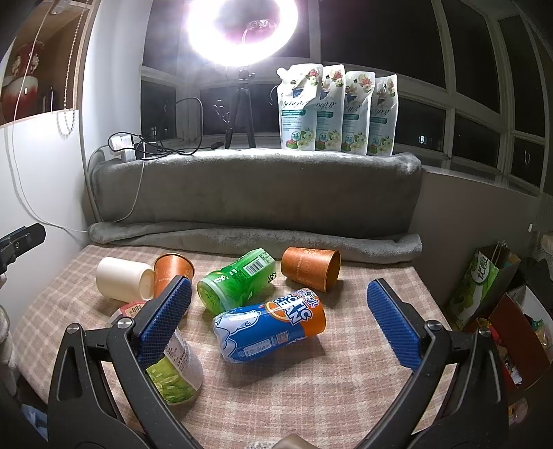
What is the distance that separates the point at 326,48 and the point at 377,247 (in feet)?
3.558

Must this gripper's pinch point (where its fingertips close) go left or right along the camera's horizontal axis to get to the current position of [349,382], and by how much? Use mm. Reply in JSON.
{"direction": "right", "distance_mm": 82}

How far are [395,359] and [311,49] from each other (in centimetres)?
126.8

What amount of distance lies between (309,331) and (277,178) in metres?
0.278

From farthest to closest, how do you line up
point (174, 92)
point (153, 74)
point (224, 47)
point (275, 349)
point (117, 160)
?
1. point (174, 92)
2. point (153, 74)
3. point (117, 160)
4. point (224, 47)
5. point (275, 349)

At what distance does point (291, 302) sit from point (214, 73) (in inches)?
47.46

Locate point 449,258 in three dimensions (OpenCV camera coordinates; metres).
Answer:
(0.472, 0.109, 0.437)

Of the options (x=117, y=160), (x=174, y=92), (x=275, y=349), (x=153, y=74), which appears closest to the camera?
(x=275, y=349)

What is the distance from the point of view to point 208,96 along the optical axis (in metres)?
1.043

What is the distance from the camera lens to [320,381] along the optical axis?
7.39 inches

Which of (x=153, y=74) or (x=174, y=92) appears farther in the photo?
(x=174, y=92)

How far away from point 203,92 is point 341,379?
1348 mm

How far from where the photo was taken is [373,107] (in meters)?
0.446

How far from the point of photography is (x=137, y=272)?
0.268 metres

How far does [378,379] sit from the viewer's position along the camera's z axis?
17.7 cm

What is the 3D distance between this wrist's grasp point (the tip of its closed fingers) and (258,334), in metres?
0.115

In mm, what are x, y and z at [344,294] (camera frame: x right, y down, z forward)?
(110, 126, 325)

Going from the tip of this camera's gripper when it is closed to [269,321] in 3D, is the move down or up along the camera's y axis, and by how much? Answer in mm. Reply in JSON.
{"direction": "down", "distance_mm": 76}

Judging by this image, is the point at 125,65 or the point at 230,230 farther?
the point at 125,65

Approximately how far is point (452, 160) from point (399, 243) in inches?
45.12

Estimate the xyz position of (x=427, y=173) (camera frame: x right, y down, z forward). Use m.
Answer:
(0.319, -0.095, 0.367)

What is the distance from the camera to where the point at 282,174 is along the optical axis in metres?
0.398

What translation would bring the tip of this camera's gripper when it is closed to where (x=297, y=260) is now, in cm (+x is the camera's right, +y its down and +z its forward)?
(3.1, 3.1, 20.3)

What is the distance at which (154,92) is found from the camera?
77.2 centimetres

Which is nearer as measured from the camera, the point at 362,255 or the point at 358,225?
the point at 362,255

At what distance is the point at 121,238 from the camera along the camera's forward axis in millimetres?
429

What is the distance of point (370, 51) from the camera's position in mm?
834
